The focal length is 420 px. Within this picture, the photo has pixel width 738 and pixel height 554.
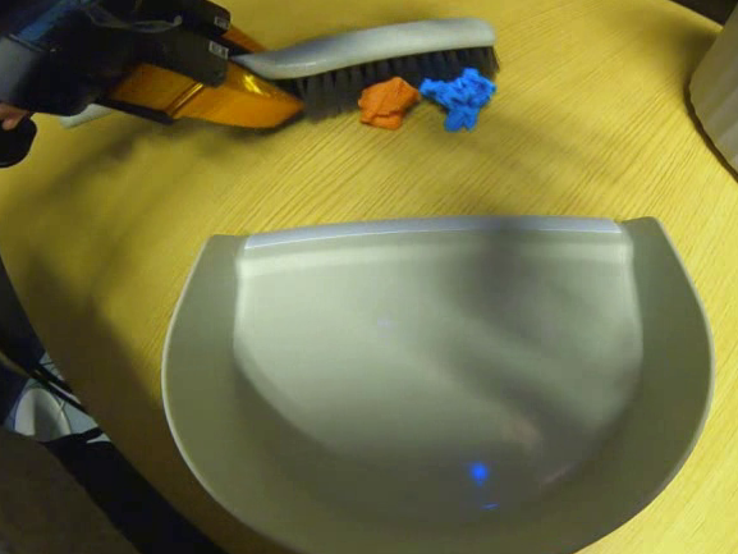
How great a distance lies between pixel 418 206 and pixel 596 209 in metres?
0.096

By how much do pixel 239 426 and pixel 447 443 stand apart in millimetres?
83

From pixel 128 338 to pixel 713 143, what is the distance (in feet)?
1.350

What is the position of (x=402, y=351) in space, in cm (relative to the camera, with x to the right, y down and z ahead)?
(1.3, 3.4, 16.4)

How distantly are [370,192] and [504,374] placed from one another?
0.431 ft

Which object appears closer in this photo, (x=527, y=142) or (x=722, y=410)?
(x=722, y=410)

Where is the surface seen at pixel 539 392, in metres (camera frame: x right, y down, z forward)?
(0.067, 0.050, 0.144)

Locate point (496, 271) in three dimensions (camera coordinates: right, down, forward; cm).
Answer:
(5.3, -0.3, 16.7)

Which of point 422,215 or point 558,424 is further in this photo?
point 422,215

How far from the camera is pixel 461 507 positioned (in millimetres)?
126

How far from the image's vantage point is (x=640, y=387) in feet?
0.426

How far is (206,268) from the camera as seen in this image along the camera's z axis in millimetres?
175

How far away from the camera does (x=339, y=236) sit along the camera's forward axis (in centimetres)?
18.2

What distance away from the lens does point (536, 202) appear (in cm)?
20.1

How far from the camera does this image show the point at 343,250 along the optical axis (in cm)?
18.2

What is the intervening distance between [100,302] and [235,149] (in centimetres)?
14.9

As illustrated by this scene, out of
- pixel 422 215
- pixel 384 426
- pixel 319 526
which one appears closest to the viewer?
pixel 319 526

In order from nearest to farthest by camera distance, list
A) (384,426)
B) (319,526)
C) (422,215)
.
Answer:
(319,526) < (384,426) < (422,215)

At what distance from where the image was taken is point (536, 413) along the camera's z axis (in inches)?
5.53

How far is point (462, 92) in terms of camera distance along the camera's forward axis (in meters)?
0.217

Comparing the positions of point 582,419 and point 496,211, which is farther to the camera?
point 496,211

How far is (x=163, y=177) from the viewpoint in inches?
10.45

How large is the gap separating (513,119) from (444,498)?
23.2cm
